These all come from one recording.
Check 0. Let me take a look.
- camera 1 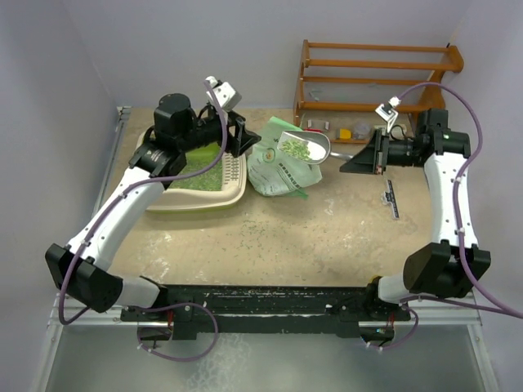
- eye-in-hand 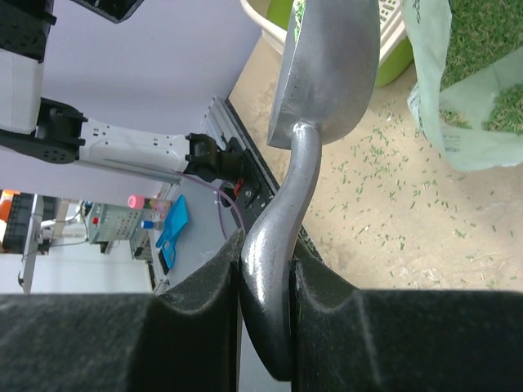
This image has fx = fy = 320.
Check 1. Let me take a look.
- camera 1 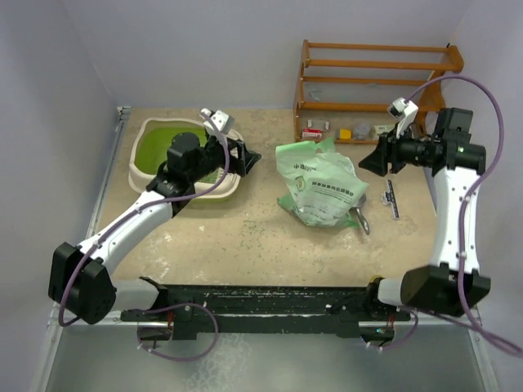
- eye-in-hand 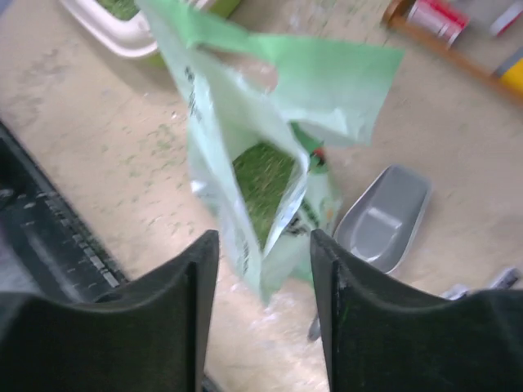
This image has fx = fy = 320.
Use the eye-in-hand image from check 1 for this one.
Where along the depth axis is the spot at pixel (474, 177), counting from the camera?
39.0 cm

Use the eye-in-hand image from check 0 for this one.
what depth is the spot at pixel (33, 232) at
124.5 cm

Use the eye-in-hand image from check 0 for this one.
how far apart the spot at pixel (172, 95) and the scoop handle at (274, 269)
88.6 cm

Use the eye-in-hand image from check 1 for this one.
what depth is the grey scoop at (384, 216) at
41.0 cm

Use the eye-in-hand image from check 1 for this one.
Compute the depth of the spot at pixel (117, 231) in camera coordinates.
51.2 cm

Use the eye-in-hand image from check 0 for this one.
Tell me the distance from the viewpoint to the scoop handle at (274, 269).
10.1 cm

